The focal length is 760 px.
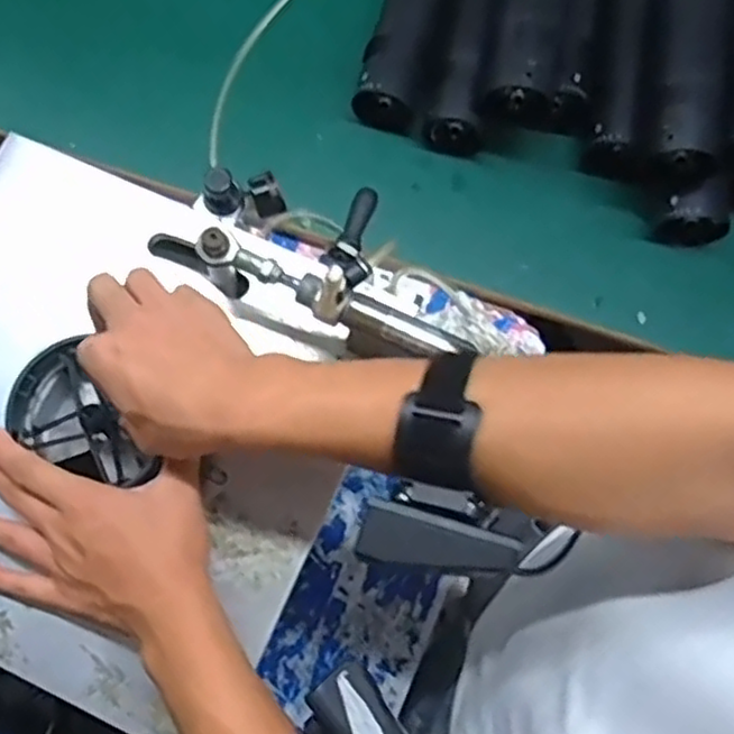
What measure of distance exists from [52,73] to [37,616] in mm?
459

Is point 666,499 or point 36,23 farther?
point 36,23

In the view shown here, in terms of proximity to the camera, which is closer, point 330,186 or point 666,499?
point 666,499

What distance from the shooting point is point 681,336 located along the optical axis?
0.633m

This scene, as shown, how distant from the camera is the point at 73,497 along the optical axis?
0.402 meters

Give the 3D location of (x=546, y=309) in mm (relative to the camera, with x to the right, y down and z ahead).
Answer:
(146, -48, 643)

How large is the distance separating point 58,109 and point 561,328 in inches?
18.62

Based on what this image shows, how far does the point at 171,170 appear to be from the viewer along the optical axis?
2.238 ft

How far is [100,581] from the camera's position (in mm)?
393

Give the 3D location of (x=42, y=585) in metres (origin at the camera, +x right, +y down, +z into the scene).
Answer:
(-0.183, 0.122, 0.411)

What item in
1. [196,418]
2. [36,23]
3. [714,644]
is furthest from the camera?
[36,23]

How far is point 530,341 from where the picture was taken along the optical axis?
0.644 metres

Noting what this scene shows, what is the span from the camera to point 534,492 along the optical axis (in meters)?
0.321

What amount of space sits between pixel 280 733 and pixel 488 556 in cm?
13.0

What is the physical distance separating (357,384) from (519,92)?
0.347 metres

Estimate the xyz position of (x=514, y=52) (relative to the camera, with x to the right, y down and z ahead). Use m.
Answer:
(0.112, -0.242, 0.600)

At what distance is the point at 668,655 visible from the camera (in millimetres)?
311

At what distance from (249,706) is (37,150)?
0.371 metres

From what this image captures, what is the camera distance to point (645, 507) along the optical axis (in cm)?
31.2

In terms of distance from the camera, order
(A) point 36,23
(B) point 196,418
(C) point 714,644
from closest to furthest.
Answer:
(C) point 714,644 → (B) point 196,418 → (A) point 36,23

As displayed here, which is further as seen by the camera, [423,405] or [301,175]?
[301,175]

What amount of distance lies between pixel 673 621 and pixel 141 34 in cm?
58.6

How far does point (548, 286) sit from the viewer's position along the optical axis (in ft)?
2.129
